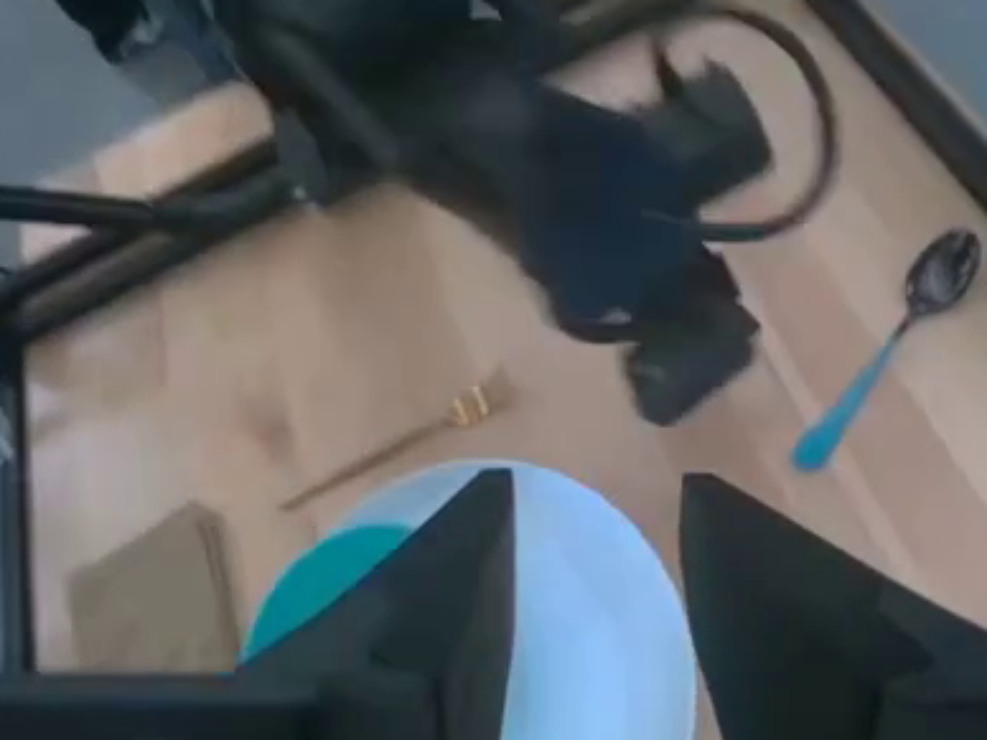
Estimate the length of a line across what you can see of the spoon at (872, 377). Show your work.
Physical size ≈ 16.9 cm
Edges: (811, 470), (969, 233)
Size in the image = √((969 − 811)² + (470 − 233)²) = 285 px
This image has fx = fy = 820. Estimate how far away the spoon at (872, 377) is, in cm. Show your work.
Distance from the camera = focal length × physical size / size in the image = 820 × 16.9 / 285 = 48.6 cm
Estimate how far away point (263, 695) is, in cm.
3.7
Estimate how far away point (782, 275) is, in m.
0.534
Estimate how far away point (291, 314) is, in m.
0.654
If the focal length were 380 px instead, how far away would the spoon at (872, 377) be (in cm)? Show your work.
Distance from the camera = focal length × physical size / size in the image = 380 × 16.9 / 285 = 22.5 cm
